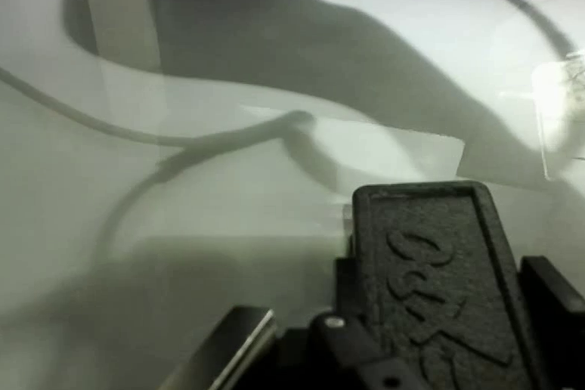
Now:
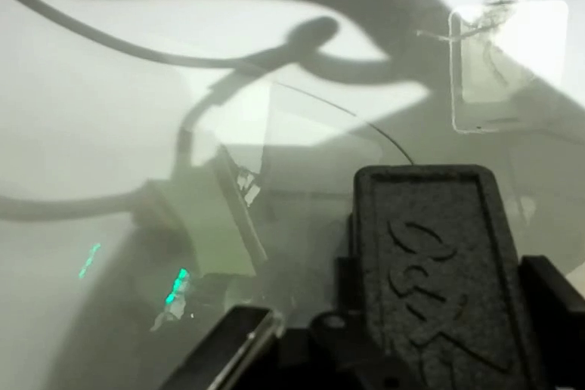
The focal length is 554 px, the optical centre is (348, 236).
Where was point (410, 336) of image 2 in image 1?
moved
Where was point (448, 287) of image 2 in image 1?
moved
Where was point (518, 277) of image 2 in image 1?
on the gripper
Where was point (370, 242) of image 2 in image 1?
moved
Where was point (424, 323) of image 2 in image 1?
moved
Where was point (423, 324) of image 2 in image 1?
moved
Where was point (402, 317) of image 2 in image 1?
moved
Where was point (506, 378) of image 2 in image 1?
moved
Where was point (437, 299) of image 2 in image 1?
moved
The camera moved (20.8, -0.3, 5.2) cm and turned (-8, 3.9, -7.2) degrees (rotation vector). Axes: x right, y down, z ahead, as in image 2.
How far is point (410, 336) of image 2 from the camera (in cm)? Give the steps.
Match in image 1: it moved, so can't triangulate
Depth by eye ≈ 14.3 cm
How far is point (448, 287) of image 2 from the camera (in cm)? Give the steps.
Match in image 1: it moved, so can't triangulate
Depth by eye ≈ 15.5 cm
